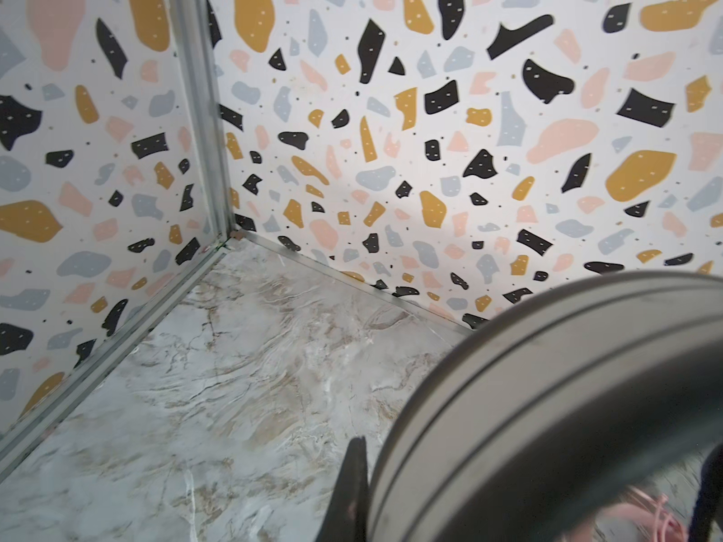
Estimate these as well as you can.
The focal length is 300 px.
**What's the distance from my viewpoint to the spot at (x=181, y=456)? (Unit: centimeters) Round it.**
36 centimeters

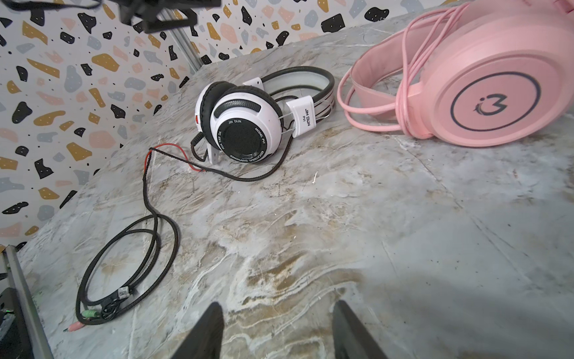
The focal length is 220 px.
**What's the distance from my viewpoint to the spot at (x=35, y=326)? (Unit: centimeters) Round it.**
30 centimeters

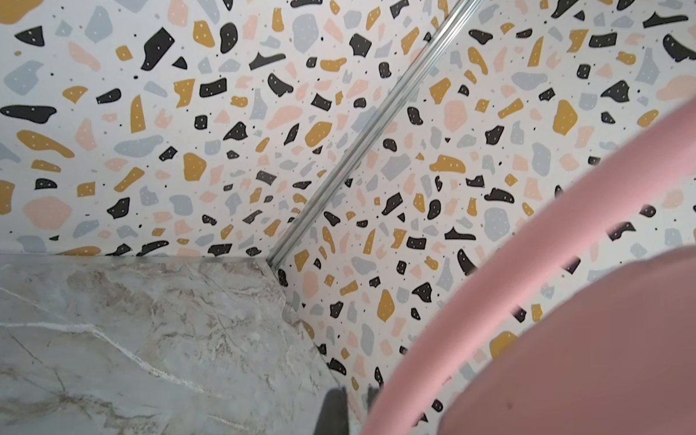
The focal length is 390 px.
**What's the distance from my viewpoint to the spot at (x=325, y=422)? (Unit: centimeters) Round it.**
8 centimeters

